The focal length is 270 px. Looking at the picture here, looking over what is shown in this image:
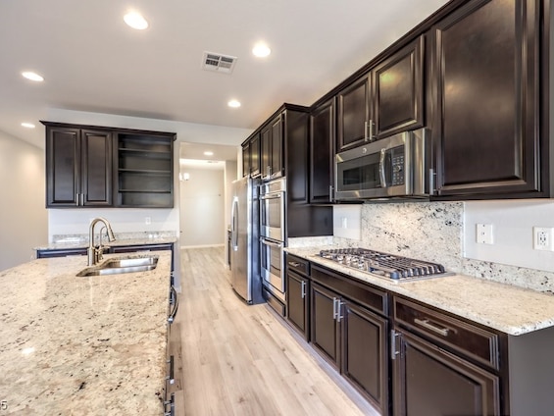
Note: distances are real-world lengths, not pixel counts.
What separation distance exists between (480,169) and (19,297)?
235 centimetres

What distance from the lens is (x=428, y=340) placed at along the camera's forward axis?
1360 millimetres

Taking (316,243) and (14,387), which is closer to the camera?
(14,387)

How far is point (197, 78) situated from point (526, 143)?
2.75 m

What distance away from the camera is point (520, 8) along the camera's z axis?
1223mm

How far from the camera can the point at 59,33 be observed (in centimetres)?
204

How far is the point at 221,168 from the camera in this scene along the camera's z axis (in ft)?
29.7

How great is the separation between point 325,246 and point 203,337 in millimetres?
1637

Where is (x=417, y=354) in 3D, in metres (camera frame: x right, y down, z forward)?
(0.72, 0.75, 1.41)

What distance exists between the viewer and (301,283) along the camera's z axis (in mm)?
2557

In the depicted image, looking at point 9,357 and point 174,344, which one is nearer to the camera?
point 9,357

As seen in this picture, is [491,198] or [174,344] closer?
[491,198]

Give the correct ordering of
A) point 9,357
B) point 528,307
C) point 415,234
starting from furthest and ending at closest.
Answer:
point 415,234, point 528,307, point 9,357

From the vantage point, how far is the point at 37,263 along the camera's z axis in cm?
200

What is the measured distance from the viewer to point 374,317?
168 centimetres

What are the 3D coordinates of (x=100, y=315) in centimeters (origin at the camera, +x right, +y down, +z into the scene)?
(-71, 43, 104)

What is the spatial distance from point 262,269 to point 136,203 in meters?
2.24

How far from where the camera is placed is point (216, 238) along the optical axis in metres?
9.24

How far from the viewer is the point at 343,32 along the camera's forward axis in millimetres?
2140

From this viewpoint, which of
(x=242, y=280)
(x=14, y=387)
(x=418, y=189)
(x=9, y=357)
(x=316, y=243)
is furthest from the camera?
(x=242, y=280)

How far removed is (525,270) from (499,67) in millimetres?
1046

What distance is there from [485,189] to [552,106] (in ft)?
1.33

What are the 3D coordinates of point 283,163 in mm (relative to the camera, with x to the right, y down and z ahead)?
(70, -499, 2991)
